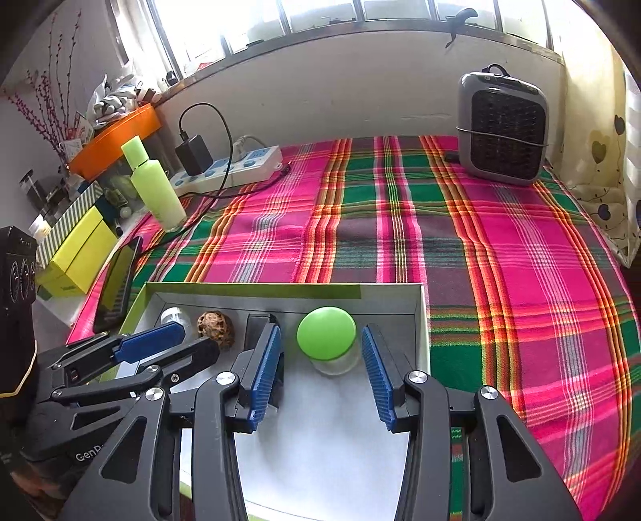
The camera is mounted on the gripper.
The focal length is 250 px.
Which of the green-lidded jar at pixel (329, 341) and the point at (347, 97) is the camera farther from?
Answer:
The point at (347, 97) is the more distant one.
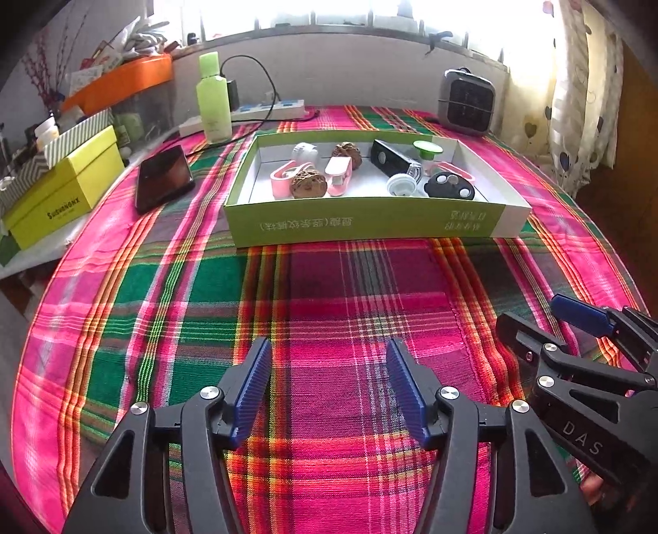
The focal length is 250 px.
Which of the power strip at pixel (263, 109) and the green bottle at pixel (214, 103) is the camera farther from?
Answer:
The power strip is the more distant one.
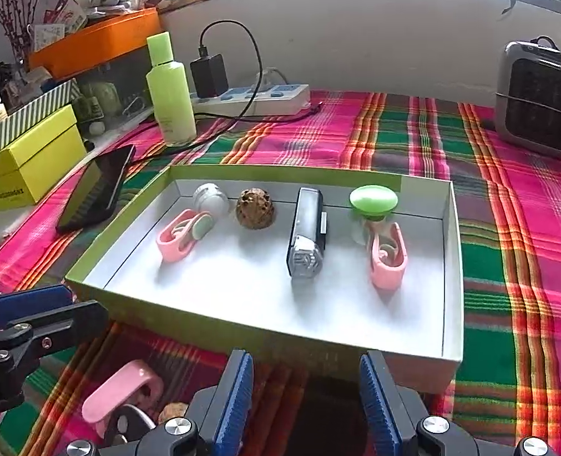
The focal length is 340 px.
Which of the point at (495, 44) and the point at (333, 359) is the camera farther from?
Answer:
The point at (495, 44) is the more distant one.
